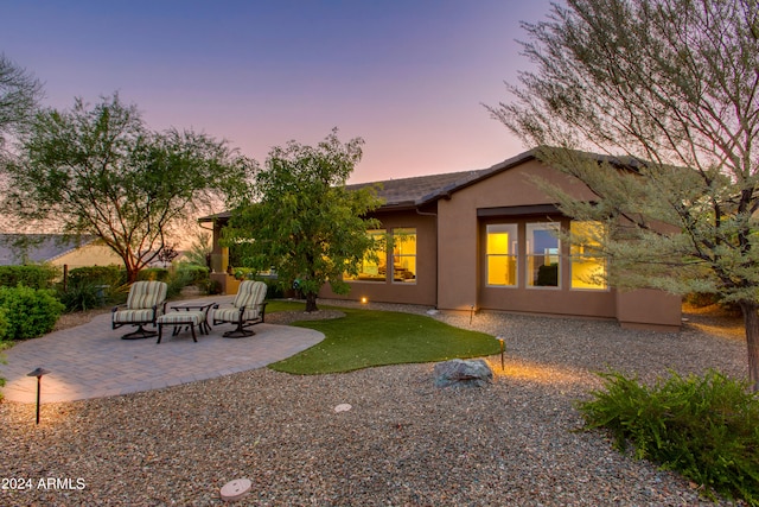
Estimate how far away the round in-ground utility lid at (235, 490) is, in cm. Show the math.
Edge pixels: (219, 492), (252, 484)
Actual span ≈ 22.6 cm
Apparent span = √((252 − 219)² + (492 − 484)²) = 34 px
Focal length ≈ 370 px
Distance = focal length × actual span / apparent span = 370 × 22.6 / 34 = 245.9 cm
